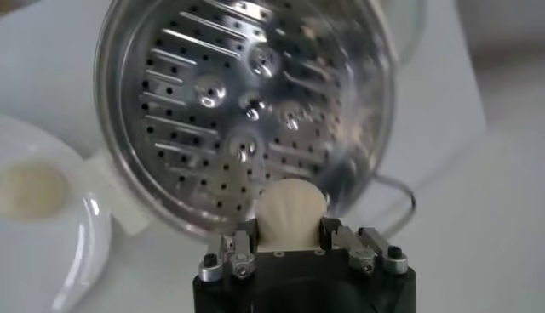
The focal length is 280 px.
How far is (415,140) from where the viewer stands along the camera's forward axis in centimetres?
61.0

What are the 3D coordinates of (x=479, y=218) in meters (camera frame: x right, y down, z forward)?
(0.380, 0.105, 0.515)

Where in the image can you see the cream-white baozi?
(290, 213)

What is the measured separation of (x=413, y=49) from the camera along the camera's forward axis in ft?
1.897

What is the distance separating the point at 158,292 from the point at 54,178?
0.250m

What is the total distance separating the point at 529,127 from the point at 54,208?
96.2 cm

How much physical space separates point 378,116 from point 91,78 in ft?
1.294

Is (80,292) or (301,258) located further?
(80,292)

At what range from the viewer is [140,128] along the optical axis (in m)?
0.294

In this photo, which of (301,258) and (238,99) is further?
(238,99)

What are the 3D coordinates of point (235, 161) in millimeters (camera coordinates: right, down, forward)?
(-47, -1, 333)

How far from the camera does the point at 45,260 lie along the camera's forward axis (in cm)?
41.2

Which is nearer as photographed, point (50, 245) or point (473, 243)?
point (50, 245)

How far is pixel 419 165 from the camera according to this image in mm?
624

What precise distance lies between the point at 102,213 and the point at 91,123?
13.5cm

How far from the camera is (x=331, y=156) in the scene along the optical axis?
14.11 inches

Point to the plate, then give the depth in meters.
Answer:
(81, 255), 0.427 meters

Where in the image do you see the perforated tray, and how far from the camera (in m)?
[243,110], 0.327 m

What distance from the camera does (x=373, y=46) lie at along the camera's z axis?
0.296 metres

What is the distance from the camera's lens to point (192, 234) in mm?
258
